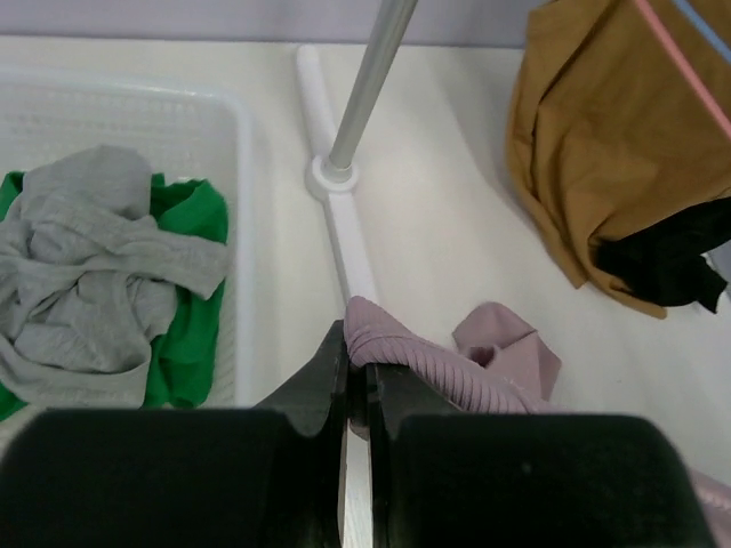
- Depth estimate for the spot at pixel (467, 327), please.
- 49.4 centimetres
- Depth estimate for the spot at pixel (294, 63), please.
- 57.6 centimetres
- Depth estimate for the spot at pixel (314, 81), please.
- 55.2 centimetres
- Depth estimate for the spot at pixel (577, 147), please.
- 54.5 centimetres
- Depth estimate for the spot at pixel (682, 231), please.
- 52.6 centimetres
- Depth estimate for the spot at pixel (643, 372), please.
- 54.3 centimetres
